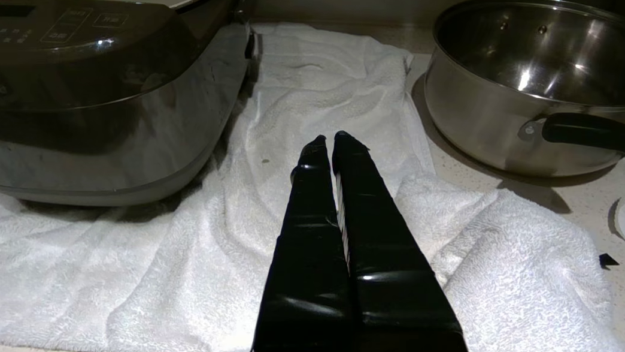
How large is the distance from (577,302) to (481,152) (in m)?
0.197

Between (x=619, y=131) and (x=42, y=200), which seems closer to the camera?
(x=619, y=131)

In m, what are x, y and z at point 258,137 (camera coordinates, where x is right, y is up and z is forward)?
(-0.065, 0.045, 0.453)

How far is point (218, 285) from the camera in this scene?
32.9 centimetres

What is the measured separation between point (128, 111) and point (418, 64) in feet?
1.414

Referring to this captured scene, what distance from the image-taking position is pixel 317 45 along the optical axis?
0.585m

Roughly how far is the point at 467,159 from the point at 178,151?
1.062 feet

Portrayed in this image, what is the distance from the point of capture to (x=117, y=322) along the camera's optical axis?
305 millimetres

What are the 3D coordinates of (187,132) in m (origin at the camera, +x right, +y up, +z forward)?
(-0.109, 0.037, 0.332)

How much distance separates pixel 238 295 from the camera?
0.323m

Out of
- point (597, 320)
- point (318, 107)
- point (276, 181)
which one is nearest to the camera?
point (597, 320)

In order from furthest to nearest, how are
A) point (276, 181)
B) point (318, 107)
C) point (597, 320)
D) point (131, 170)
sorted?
point (318, 107)
point (276, 181)
point (131, 170)
point (597, 320)

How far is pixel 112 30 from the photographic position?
26.2 cm

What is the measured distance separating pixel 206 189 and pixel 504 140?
311mm

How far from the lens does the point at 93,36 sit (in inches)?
10.11

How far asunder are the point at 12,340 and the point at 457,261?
359 mm

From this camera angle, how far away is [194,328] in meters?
0.306

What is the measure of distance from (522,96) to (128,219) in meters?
0.395

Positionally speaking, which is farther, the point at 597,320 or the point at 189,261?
the point at 189,261

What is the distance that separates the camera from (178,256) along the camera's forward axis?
34.5cm

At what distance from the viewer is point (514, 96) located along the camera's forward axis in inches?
14.36

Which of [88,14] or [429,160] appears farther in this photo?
[429,160]

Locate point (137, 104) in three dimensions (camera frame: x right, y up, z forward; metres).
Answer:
(-0.131, 0.053, 0.283)
